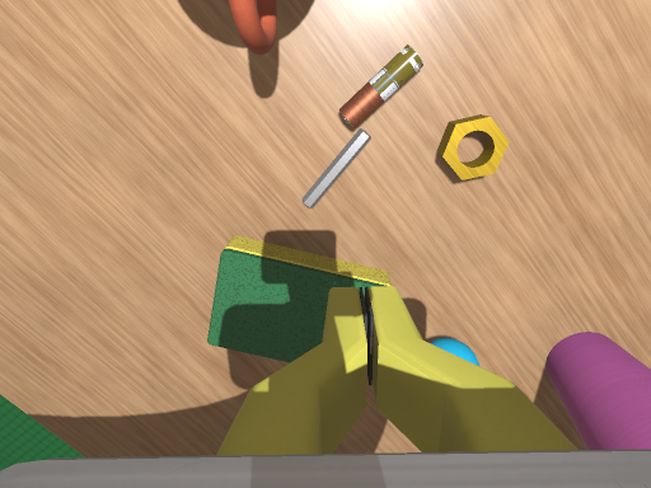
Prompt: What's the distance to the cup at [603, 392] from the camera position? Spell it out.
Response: twenty-four centimetres

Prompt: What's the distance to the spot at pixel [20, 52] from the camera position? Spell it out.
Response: twenty-three centimetres

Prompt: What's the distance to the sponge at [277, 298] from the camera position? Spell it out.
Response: twenty-five centimetres

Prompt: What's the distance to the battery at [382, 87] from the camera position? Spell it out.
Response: twenty-two centimetres

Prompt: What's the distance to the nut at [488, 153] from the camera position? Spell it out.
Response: twenty-three centimetres

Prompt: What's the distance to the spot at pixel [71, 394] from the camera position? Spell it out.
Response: thirty-three centimetres

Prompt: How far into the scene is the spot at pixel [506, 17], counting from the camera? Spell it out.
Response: twenty-two centimetres

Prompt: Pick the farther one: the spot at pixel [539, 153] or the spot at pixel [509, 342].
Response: the spot at pixel [509, 342]

